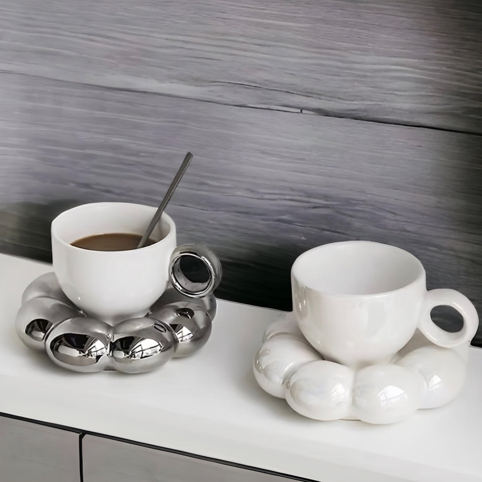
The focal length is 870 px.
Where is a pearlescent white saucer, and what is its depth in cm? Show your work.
Location: (361, 385)
Endpoints: (253, 369), (461, 386)
Size in the image = sqrt((461 - 253)^2 + (386 - 369)^2) = 209 px
True size ≈ 13.6 cm
Distance = focal length * true size / size in the image = 870 * 13.6 / 209 = 56.6 cm
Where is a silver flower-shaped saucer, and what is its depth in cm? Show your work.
Location: (109, 341)
Endpoints: (15, 326), (209, 335)
Size in the image = sqrt((209 - 15)^2 + (335 - 326)^2) = 194 px
True size ≈ 13.5 cm
Distance = focal length * true size / size in the image = 870 * 13.5 / 194 = 60.5 cm
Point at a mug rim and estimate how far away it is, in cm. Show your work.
Location: (358, 242)
Endpoints: (293, 265), (424, 272)
Size in the image = sqrt((424 - 293)^2 + (272 - 265)^2) = 131 px
True size ≈ 9.0 cm
Distance = focal length * true size / size in the image = 870 * 9.0 / 131 = 59.8 cm
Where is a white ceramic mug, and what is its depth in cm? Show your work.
Location: (369, 302)
Endpoints: (292, 287), (477, 322)
Size in the image = sqrt((477 - 292)^2 + (322 - 287)^2) = 188 px
True size ≈ 12.6 cm
Distance = focal length * true size / size in the image = 870 * 12.6 / 188 = 58.3 cm
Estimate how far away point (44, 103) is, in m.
0.73
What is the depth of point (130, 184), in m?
0.73
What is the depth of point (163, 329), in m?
0.61
